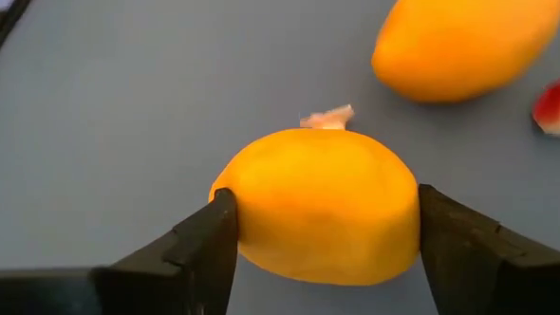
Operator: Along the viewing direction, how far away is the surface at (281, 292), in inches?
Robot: The depth is 5.2in.
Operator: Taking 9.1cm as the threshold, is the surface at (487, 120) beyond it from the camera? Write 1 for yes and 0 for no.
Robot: 1
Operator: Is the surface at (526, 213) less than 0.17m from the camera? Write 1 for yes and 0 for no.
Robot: 1
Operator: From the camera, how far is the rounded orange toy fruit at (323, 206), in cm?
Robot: Close to 9.3cm.
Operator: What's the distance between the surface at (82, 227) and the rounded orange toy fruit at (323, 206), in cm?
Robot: Just about 14.6cm.
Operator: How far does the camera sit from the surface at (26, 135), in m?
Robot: About 0.211m.
